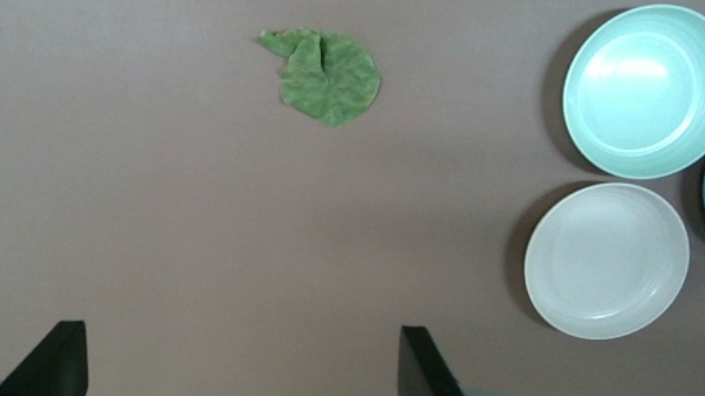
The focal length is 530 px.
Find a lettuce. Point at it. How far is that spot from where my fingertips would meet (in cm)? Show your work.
Where the fingertips would meet: pixel (243, 352), depth ≈ 16.4 cm
Lettuce: pixel (324, 74), depth ≈ 61.8 cm
Ahead = object depth − fingertip depth = 61.8 − 16.4 = 45.4 cm
Right of the fingertips ≈ 6.5 cm
Down from the fingertips ≈ -15.1 cm
Total distance = √(ahead² + right² + down²) = √(45.4² + 6.5² + (-15.1)²) = 48.3 cm
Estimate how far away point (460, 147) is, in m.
0.638
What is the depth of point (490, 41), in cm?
61.8
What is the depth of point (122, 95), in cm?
63.0
